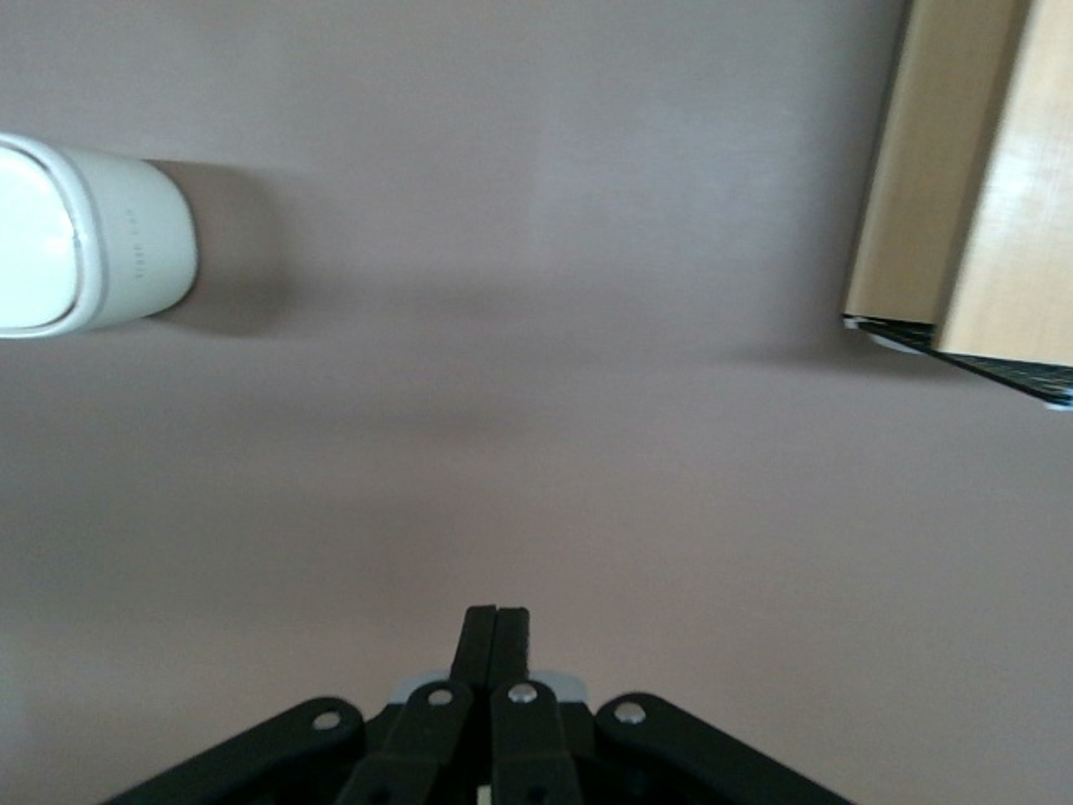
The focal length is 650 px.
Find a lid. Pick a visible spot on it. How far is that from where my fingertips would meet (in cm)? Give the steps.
Where the fingertips would meet: pixel (503, 625), depth: about 15.5 cm
Lid: pixel (39, 259), depth: about 41.0 cm
Ahead = object depth - fingertip depth = 41.0 - 15.5 = 25.5 cm
Right of the fingertips: about -31.4 cm
Down from the fingertips: about -14.6 cm
Total distance = sqrt(ahead^2 + right^2 + down^2) = sqrt(25.5^2 + (-31.4)^2 + (-14.6)^2) = 43.0 cm
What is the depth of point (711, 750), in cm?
9.2
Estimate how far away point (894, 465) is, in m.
0.54
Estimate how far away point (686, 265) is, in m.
0.52
